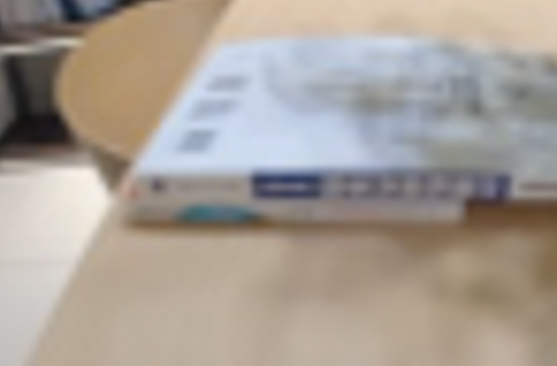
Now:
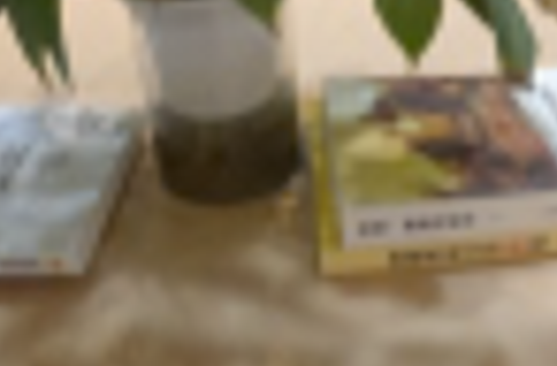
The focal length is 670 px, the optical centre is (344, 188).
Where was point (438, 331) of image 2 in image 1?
out of view
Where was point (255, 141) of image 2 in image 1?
out of view
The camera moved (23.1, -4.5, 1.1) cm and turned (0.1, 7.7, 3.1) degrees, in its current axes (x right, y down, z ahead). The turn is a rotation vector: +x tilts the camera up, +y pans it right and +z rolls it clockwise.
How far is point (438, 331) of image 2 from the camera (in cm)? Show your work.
Same point in image 1: out of view, so can't triangulate
Depth by eye: about 30.6 cm
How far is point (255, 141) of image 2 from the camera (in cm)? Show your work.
Same point in image 1: out of view, so can't triangulate
Depth by eye: about 38.7 cm
